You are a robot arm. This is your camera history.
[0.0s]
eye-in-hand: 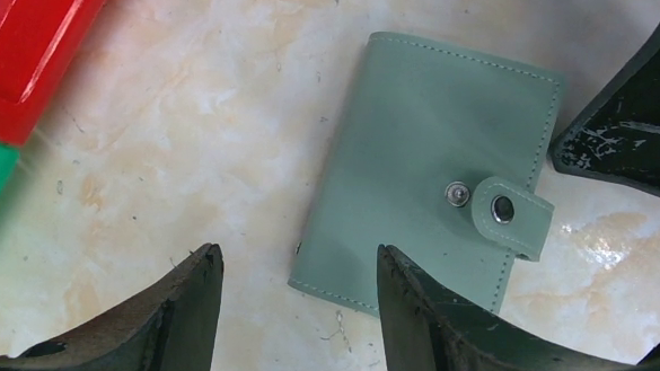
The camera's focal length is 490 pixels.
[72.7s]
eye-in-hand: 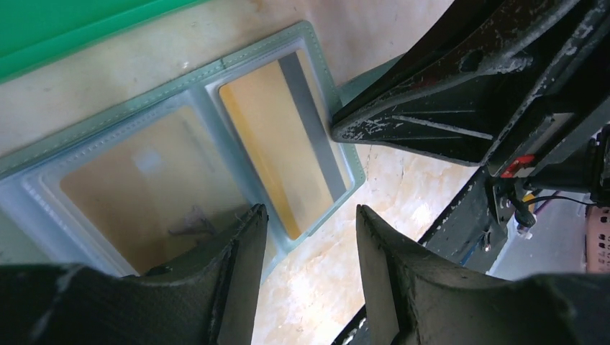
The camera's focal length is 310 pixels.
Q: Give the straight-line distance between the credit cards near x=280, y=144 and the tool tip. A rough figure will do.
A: about 0.04 metres
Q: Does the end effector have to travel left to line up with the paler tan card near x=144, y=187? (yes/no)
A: yes
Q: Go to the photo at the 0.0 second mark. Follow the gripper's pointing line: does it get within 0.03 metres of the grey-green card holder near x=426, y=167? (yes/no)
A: no
